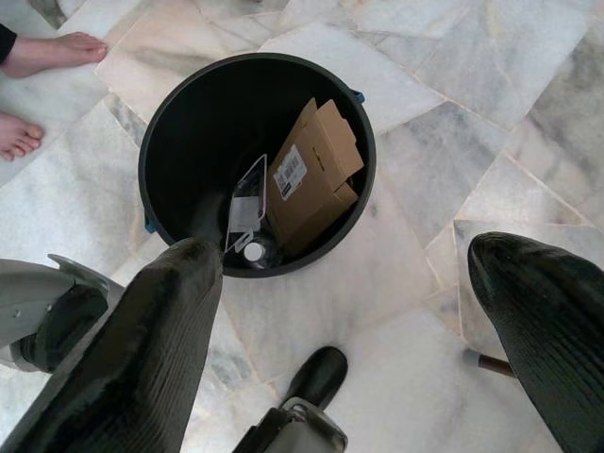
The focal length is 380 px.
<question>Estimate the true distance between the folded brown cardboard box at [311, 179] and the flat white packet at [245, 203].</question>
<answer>233 millimeters</answer>
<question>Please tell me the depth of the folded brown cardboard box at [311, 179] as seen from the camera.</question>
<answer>558 millimeters</answer>
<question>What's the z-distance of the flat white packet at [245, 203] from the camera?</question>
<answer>754 millimeters</answer>
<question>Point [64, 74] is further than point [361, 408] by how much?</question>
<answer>228 millimeters</answer>
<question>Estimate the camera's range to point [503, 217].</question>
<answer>724 millimeters</answer>
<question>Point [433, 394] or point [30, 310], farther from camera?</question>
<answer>Point [433, 394]</answer>
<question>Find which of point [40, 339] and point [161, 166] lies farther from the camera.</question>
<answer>Point [161, 166]</answer>
